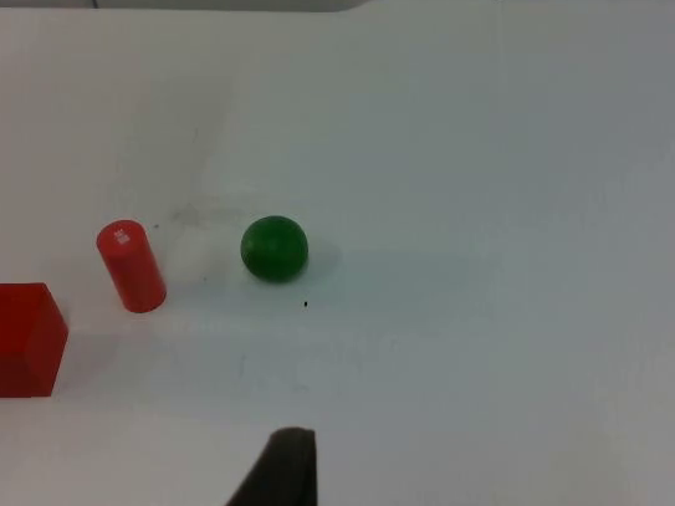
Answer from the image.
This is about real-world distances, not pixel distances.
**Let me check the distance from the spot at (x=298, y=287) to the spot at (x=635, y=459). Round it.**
Estimated: 0.23m.

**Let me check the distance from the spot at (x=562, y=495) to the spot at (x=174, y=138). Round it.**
Estimated: 0.39m.

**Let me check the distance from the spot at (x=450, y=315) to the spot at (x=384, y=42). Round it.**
Estimated: 0.31m.

